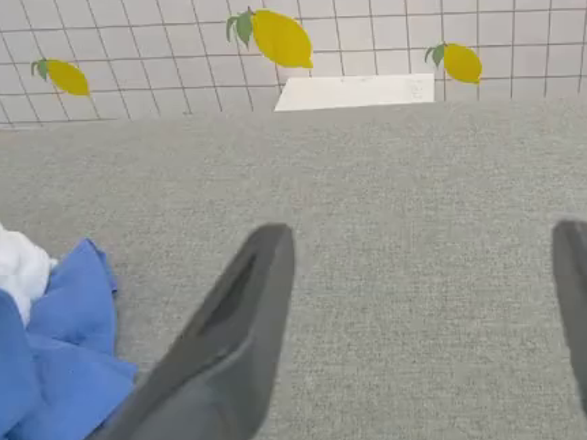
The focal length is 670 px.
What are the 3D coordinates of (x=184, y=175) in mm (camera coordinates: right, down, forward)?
(-64, -27, 412)

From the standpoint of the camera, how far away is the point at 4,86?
1.080 metres

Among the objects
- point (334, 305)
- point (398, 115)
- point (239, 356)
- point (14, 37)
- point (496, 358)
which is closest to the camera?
point (239, 356)

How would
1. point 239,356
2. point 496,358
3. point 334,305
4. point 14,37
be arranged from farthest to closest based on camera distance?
1. point 14,37
2. point 334,305
3. point 496,358
4. point 239,356

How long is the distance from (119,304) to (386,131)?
19.1cm

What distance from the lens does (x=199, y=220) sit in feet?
1.209

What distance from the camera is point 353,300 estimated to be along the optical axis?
0.976 ft

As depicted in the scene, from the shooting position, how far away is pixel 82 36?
1.000 metres

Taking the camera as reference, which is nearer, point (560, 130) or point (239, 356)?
point (239, 356)

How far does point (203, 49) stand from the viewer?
38.53 inches

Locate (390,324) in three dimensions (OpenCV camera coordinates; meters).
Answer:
(0.041, 0.044, 0.282)

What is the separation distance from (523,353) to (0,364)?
0.187 m

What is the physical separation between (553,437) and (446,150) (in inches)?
7.74

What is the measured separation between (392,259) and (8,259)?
6.46 inches

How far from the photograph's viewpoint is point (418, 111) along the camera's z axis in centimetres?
43.9

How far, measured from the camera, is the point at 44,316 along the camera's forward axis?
0.980 feet

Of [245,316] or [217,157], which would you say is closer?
[245,316]

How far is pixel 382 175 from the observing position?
14.71 inches

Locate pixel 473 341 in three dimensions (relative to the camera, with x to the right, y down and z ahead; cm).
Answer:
(7.3, 4.9, 26.6)

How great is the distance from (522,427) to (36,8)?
94.5 centimetres

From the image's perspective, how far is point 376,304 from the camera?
0.292 meters

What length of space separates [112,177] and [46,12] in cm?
66.4

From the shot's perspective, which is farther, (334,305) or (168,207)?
(168,207)
